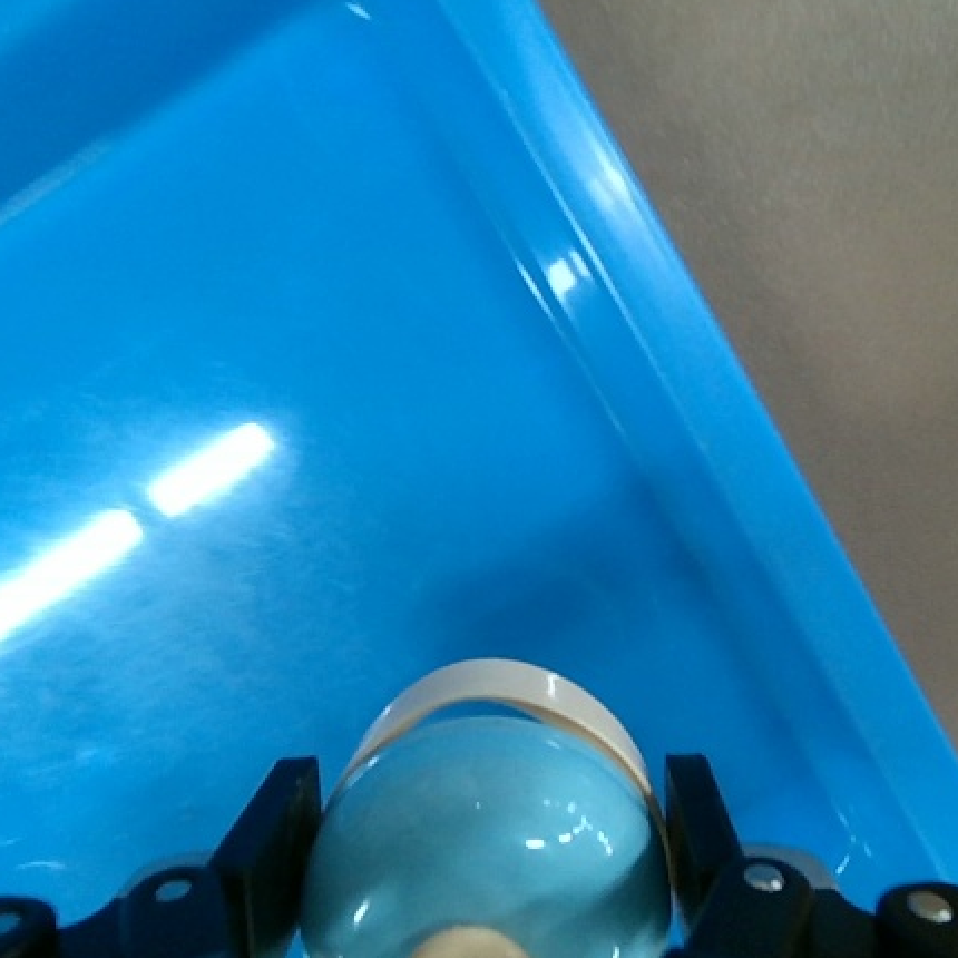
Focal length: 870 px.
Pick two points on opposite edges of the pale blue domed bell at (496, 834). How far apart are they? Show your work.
Physical size ≈ 5.5 cm
Edges: (317, 834), (667, 834)
Apparent size = 667 - 317 = 350 px
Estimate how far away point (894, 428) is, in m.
0.181
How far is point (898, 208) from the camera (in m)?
0.173
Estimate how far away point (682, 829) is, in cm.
13.0
